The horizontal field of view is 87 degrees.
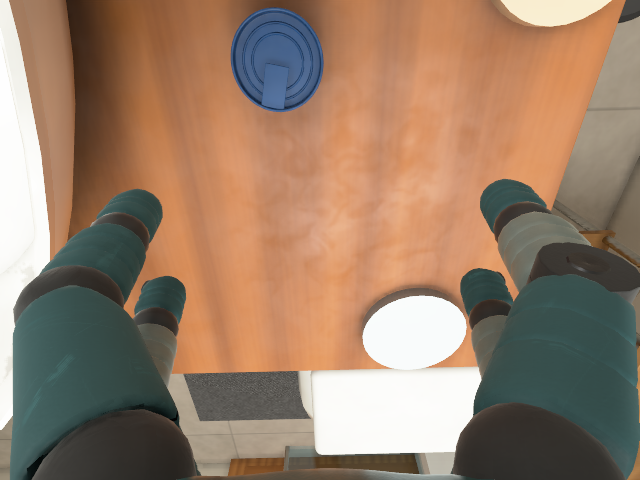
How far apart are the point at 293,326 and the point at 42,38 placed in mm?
344

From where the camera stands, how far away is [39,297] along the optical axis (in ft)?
0.209

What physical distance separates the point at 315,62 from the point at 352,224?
0.577 ft

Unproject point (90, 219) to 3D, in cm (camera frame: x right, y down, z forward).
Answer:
(-23.1, -2.1, 34.1)

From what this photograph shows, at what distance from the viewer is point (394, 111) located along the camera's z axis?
29.1cm

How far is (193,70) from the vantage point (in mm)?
274

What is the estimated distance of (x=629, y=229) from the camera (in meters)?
1.224

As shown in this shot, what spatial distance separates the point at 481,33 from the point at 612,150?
50.27 inches

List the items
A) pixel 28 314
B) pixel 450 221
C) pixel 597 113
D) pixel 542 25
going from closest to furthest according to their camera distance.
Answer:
pixel 28 314 → pixel 542 25 → pixel 450 221 → pixel 597 113

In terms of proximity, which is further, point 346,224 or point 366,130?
point 346,224

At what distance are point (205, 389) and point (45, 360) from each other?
1961 millimetres

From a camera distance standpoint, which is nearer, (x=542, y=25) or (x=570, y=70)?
(x=542, y=25)

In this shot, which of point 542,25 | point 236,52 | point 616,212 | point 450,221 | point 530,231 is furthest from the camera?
point 616,212

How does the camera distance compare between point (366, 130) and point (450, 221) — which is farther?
point (450, 221)

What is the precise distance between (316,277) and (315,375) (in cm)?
64.7

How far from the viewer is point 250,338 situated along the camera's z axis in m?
0.428

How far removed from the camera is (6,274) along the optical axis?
335mm

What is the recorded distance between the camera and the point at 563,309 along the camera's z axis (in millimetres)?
57

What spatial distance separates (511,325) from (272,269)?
326 millimetres

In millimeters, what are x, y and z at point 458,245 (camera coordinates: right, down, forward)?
(147, 6, 360)

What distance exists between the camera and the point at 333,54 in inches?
10.58

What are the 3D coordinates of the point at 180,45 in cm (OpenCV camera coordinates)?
(-10.9, -15.2, 26.5)

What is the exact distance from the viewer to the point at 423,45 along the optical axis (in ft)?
0.873
